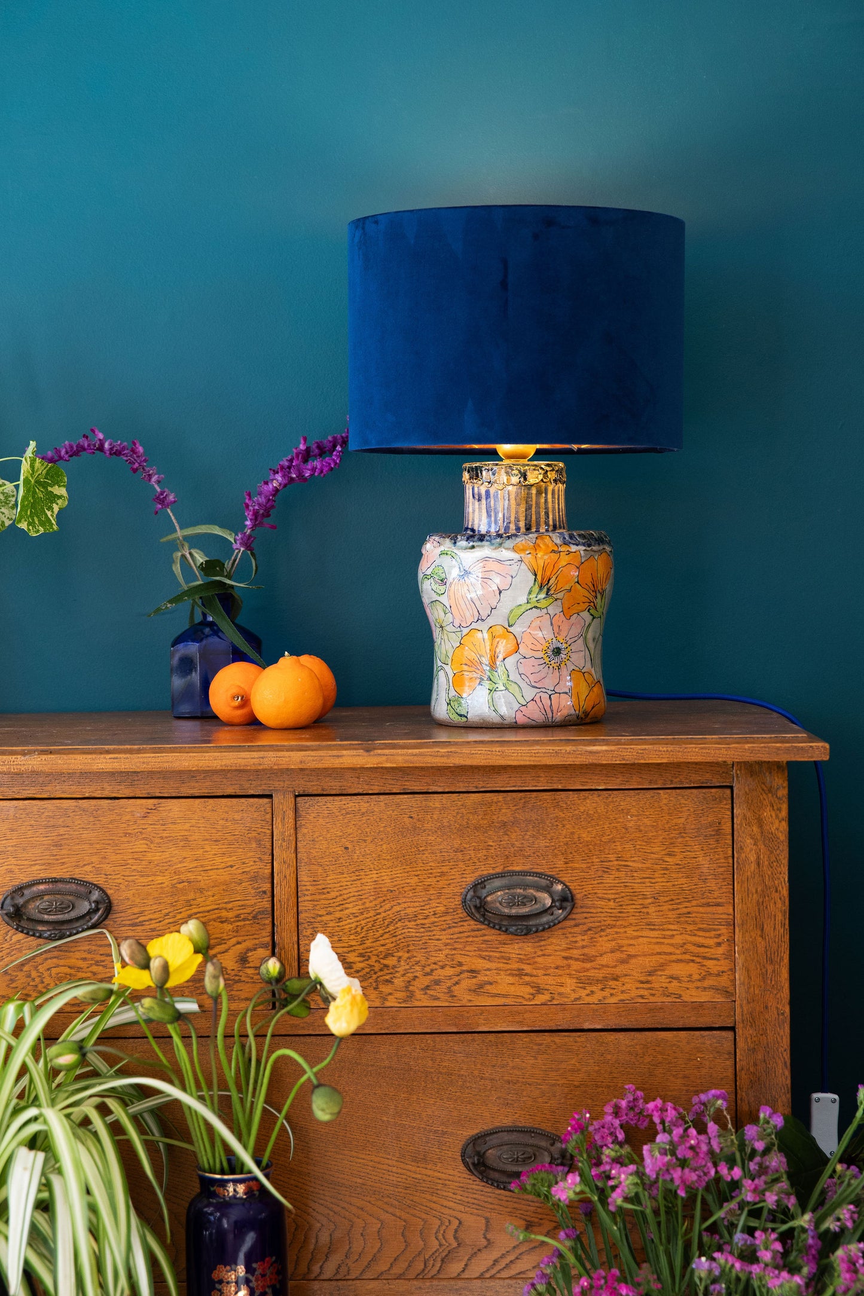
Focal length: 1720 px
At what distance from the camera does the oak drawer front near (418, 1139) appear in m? 1.55m
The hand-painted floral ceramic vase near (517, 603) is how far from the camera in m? 1.62m
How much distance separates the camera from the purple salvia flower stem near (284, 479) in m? 1.75m
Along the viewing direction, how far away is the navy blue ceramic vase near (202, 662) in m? 1.75m
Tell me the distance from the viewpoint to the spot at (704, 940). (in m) 1.55m
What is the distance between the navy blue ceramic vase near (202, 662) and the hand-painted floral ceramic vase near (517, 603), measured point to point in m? 0.34m
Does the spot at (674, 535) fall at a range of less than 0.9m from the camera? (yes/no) no
